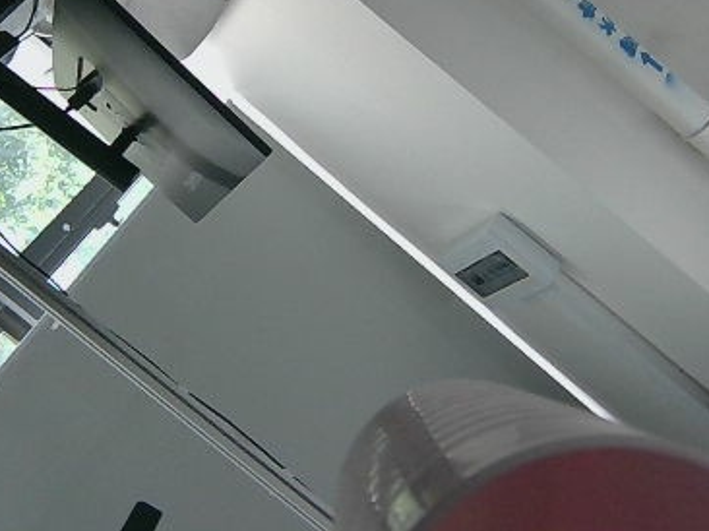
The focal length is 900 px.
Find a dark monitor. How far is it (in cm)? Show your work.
Location: (155, 115)
Opposite edges: (53, 15), (232, 186)
Span in the image = sqrt((232 - 53)^2 + (186 - 15)^2) = 248 px
Physical span: about 31.2 cm
Distance = focal length * physical span / span in the image = 900 * 31.2 / 248 = 113.2 cm
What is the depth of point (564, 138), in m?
2.42
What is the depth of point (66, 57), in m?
1.22
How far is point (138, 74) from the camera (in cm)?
107.7
